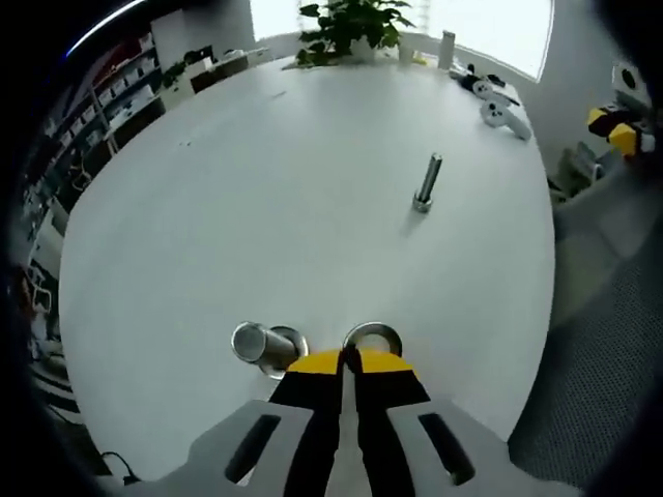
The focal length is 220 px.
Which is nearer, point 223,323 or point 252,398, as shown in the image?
point 252,398

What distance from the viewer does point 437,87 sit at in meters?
0.46

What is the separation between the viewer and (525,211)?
209 millimetres

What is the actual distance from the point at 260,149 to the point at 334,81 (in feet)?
1.19

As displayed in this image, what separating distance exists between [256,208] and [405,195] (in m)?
0.15

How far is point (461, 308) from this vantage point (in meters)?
0.15

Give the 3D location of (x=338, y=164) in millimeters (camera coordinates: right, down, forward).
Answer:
(-8, -103, 241)

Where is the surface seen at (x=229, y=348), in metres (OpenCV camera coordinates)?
(-0.088, 0.073, 0.139)

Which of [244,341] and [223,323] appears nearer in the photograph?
[244,341]

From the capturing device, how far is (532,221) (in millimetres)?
201

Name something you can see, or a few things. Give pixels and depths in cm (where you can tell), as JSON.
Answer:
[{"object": "potted plant", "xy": [351, 21]}, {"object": "metal washer", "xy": [374, 335], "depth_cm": 14.5}, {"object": "thin bolt", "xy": [426, 183], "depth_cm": 17.6}, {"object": "thick upright stud", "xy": [262, 344], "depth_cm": 8.2}, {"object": "white table", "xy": [259, 207], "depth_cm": 20.8}]

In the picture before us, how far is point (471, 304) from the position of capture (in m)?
0.15

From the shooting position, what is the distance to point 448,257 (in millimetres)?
177

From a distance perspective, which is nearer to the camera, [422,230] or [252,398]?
[252,398]

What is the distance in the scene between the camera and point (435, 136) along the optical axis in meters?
0.28

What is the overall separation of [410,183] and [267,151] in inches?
7.48

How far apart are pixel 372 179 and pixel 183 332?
23.9 cm

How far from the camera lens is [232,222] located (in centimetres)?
20.0
